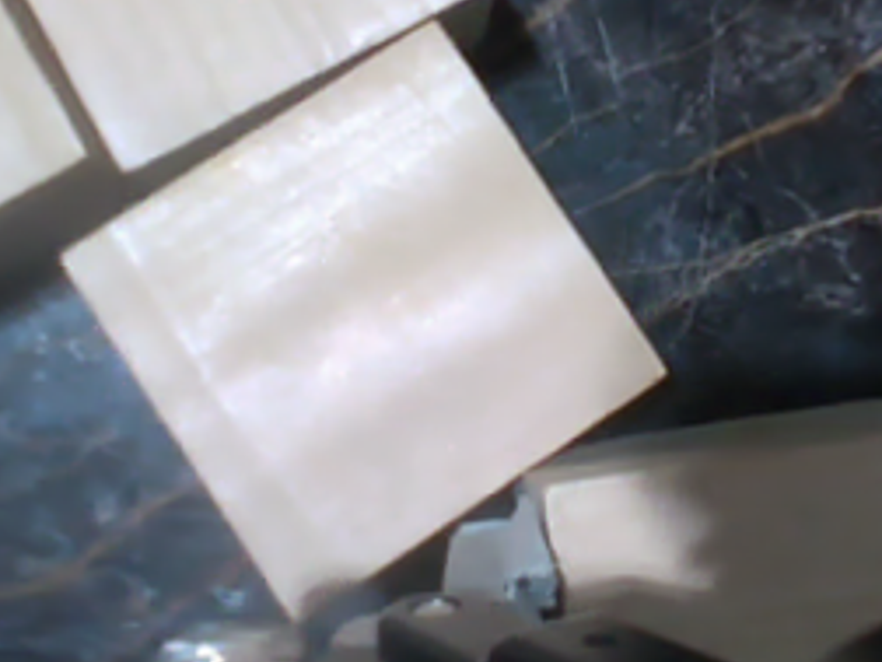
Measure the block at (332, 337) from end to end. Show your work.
True size ~ 5.9 cm
Opposite edges: (179, 439), (547, 197)
Apparent size = sqrt((547 - 179)**2 + (439 - 197)**2) = 440 px
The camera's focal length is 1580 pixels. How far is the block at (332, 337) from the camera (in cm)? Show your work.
Depth = focal length * true size / apparent size = 1580 * 5.9 / 440 = 21.2 cm
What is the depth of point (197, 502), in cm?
26.6
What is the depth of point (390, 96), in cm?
21.5
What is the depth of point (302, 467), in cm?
21.0
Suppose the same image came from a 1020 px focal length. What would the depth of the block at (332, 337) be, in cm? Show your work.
Depth = focal length * true size / apparent size = 1020 * 5.9 / 440 = 13.7 cm
